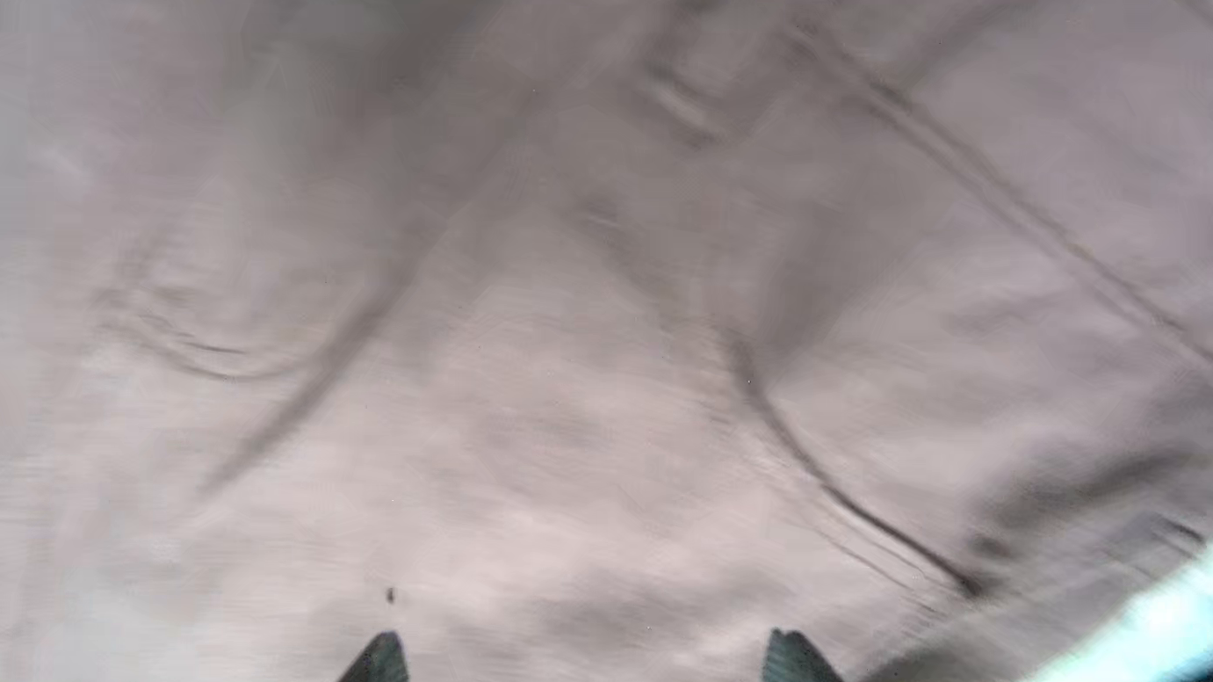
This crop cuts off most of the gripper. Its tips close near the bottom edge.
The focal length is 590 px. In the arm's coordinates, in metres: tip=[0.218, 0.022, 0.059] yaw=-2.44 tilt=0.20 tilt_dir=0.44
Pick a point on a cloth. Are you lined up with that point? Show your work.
Cloth: at (581, 244)
Going straight down, the gripper lands at: (617, 458)
Error right in the image ~ -0.008 m
Error up in the image ~ 0.049 m
Image right, in the arm's axes = (cos(yaw), sin(yaw)) = (cos(-2.44), sin(-2.44)) = (-0.764, -0.645)
Image up, in the arm's axes = (-sin(yaw), cos(yaw)) = (0.645, -0.764)
Move = error right * image right + error up * image up = -0.008 * (-0.764, -0.645) + 0.049 * (0.645, -0.764) = (0.038, -0.032) m
New position = tip + move = (0.218, 0.022) + (0.038, -0.032) = (0.256, -0.010) m
Distance to move = sqrt(0.038**2 + (-0.032)**2) = 0.050 m
Lined up (within 0.02 m)? 0.050 >= 0.02, so no
